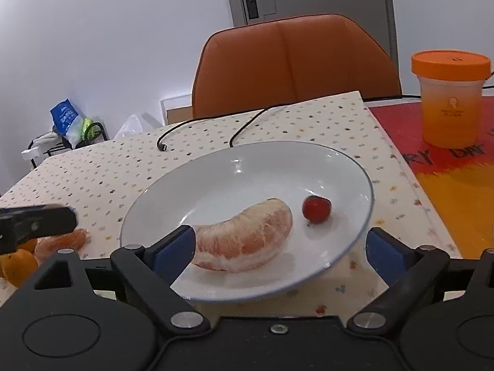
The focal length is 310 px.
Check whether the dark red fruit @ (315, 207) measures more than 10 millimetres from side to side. Yes
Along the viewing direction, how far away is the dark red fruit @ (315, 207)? Roughly 24.5 centimetres from the viewpoint.
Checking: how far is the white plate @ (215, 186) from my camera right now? Around 31.3 centimetres.
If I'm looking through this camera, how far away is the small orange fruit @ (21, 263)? That's 21.0 centimetres.
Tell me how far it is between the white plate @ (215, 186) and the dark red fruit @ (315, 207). It's about 11.6 centimetres.
